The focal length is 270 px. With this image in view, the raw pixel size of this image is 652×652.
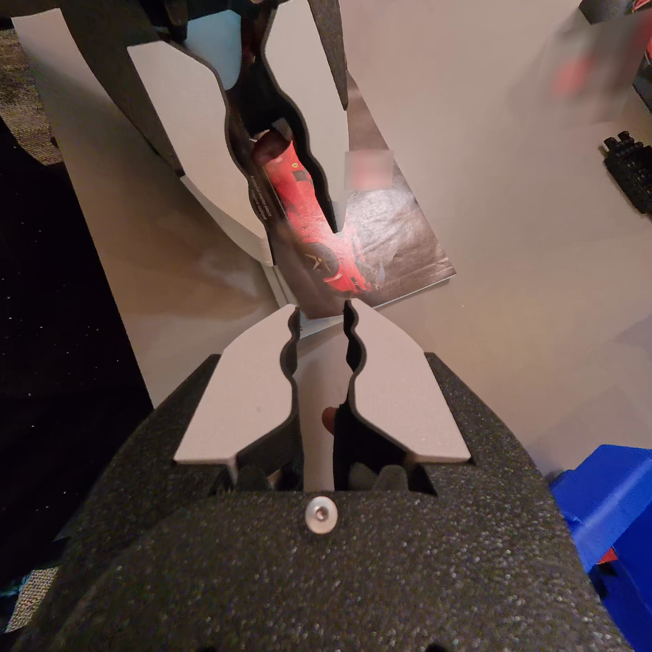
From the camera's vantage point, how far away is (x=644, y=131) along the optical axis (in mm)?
291

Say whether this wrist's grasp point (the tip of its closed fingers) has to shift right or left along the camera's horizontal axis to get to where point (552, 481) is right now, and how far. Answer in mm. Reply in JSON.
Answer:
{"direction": "right", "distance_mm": 152}

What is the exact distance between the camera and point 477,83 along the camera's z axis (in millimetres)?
256

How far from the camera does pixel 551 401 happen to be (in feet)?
0.65

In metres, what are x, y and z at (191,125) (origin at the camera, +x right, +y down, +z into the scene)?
(-0.054, -0.080, 0.109)

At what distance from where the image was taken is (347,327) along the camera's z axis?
12.4 cm

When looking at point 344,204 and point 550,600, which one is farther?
point 344,204

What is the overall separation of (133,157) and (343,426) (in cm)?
21.4

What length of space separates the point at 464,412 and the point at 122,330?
229 mm

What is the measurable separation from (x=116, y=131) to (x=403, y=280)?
8.38 inches

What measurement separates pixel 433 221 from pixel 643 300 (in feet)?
0.66

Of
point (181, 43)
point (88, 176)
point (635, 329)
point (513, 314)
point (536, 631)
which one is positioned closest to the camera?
point (536, 631)

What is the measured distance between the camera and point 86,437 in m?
0.19

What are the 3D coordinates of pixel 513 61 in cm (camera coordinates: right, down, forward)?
(18.7, -26.5, 27.3)

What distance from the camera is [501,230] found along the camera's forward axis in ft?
0.73

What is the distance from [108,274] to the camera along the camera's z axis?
15.7 cm

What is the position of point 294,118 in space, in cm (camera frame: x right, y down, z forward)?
(-1.5, -9.7, 12.7)

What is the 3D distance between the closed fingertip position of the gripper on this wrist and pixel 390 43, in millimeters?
269

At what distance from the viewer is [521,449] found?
2.52 inches

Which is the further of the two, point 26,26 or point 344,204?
point 26,26

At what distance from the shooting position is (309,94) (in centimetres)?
12.2

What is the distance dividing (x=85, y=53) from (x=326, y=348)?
0.512ft

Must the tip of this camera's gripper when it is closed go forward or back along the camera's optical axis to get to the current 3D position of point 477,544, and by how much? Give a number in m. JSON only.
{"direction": "back", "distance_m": 0.098}

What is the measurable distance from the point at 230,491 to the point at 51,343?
0.654ft

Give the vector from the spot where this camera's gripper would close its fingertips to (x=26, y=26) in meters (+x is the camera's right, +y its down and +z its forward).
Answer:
(-0.197, -0.188, 0.037)

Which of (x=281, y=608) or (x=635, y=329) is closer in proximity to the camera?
(x=281, y=608)

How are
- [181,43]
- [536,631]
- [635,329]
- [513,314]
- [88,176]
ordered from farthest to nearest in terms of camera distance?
1. [635,329]
2. [513,314]
3. [88,176]
4. [181,43]
5. [536,631]
